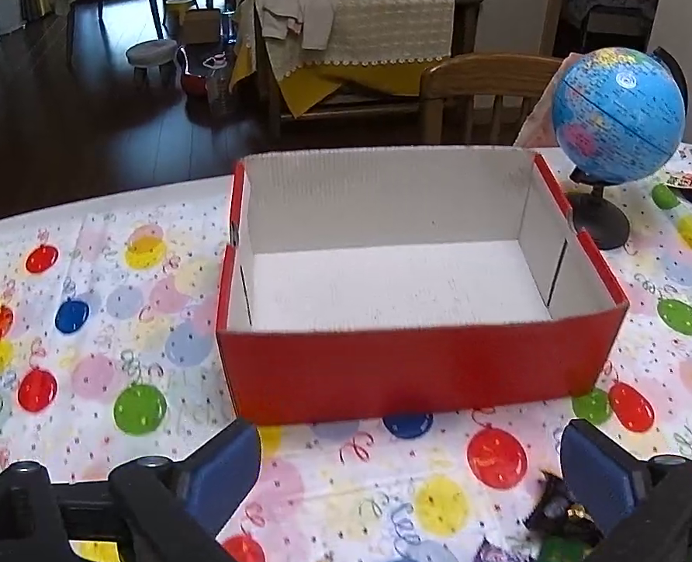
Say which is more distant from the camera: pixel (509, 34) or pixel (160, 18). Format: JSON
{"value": "pixel (160, 18)"}
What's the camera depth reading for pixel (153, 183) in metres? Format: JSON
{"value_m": 2.07}
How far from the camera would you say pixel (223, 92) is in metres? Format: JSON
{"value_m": 2.35}
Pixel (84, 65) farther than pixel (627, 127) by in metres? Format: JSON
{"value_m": 2.56}
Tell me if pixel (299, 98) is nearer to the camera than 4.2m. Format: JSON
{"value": true}
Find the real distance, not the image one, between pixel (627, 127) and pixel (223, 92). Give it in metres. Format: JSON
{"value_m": 2.14}
